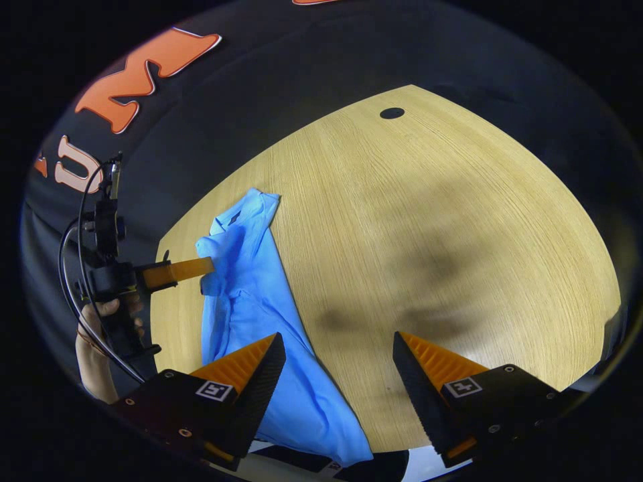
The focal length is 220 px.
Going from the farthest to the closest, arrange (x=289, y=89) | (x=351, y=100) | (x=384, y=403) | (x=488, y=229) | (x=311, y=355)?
1. (x=351, y=100)
2. (x=289, y=89)
3. (x=311, y=355)
4. (x=488, y=229)
5. (x=384, y=403)

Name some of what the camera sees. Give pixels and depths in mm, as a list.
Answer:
- shirt (252, 294): 305 mm

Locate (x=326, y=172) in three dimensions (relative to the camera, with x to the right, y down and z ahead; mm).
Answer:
(8, -135, 354)

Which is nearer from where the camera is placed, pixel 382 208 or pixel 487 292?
pixel 487 292

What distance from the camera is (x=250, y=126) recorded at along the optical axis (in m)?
0.448

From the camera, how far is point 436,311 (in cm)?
17.3

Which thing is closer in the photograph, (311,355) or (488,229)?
(488,229)

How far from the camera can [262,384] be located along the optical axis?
0.088 metres

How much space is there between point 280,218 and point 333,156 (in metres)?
0.160

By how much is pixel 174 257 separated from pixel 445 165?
29.41 inches

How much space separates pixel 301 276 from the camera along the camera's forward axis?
0.914 feet

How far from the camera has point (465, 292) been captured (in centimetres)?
16.5

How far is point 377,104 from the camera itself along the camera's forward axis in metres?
0.393

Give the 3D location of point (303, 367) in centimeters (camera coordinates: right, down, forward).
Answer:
(-2.4, 16.7, 21.0)

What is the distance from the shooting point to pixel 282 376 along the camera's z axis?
8.50 inches

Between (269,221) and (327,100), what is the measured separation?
38.0 centimetres

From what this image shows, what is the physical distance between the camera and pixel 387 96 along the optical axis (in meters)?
0.394

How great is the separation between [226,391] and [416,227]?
9.30 inches
